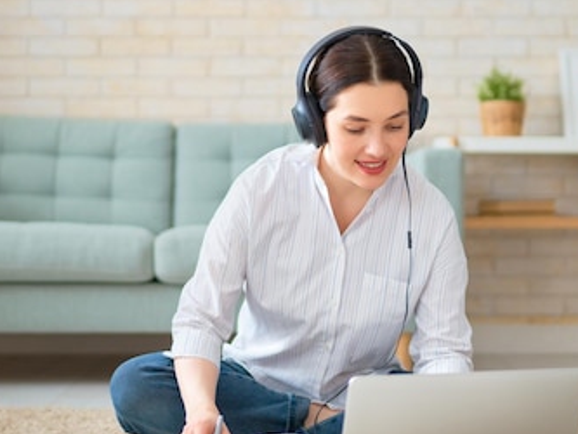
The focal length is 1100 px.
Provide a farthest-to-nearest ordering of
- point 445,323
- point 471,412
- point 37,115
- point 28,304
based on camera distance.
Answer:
point 37,115
point 28,304
point 445,323
point 471,412

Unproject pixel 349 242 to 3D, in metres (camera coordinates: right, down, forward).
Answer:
(0.10, 0.04, 1.86)

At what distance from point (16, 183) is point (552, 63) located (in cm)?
203

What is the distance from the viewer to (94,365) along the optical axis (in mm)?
3836

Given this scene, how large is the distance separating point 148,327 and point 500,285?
1.50 metres

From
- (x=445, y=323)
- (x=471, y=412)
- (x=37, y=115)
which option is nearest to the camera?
(x=471, y=412)

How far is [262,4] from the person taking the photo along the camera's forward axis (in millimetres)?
4154

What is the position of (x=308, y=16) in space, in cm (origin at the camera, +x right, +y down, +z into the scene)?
(7, -75, 416)

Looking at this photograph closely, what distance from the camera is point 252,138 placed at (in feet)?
12.6

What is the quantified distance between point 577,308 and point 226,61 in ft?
5.33

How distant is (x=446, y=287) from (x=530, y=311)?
2.45m

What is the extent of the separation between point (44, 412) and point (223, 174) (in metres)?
1.35

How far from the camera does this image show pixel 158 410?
6.32 ft

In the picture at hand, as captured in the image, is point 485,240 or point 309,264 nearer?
point 309,264

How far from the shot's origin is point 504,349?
13.6ft

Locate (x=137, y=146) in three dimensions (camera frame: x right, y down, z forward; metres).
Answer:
(-0.53, -0.25, 3.88)

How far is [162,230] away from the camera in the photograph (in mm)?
3826

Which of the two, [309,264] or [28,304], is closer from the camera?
[309,264]

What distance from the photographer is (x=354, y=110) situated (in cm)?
164

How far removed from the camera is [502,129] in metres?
3.89

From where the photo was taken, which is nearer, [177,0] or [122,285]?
[122,285]

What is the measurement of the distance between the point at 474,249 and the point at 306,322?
2.39 meters

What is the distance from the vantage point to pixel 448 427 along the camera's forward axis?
1.45m
